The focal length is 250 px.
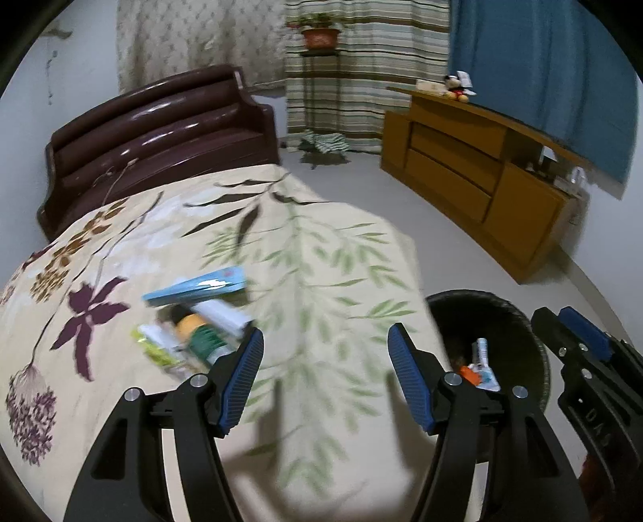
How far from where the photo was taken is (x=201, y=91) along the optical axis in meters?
1.462

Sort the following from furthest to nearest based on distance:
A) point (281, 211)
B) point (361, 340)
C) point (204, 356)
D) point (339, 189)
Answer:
point (339, 189), point (281, 211), point (361, 340), point (204, 356)

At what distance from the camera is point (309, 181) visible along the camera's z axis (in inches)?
64.91

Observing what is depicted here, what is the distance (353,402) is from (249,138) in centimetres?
176.7

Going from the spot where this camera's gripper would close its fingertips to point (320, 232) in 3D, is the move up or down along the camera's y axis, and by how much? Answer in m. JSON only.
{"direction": "up", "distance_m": 0.072}

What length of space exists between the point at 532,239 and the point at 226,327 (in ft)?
3.926

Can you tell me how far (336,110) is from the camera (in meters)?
1.719

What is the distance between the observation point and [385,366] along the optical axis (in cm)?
14.3

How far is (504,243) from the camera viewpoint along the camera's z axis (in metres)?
0.976

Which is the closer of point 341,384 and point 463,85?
point 341,384

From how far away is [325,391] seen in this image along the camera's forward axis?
13.4 cm

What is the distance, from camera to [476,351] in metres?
0.336

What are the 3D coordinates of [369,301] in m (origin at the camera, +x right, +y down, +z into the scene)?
(0.033, 0.023, 0.179)

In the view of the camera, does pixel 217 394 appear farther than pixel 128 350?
No

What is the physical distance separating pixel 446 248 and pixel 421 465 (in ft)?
3.930

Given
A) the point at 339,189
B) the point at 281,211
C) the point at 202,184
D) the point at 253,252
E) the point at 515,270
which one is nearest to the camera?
the point at 253,252

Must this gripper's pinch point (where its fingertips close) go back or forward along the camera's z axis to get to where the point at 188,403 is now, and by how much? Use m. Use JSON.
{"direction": "back", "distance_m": 0.070}

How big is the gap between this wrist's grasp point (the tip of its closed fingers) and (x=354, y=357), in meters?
0.033

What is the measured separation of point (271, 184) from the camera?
36.3 cm

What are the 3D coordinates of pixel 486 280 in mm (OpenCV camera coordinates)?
(751, 46, 977)

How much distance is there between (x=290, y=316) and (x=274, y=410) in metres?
0.069

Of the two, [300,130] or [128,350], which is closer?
[128,350]

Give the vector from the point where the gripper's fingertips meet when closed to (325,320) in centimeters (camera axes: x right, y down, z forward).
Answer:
(0.1, 0.0, 3.9)

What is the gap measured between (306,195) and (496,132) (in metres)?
1.018

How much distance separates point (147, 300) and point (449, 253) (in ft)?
3.988

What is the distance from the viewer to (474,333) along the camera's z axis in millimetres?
342

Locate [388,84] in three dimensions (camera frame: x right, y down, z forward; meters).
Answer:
(0.510, -1.503, 1.527)
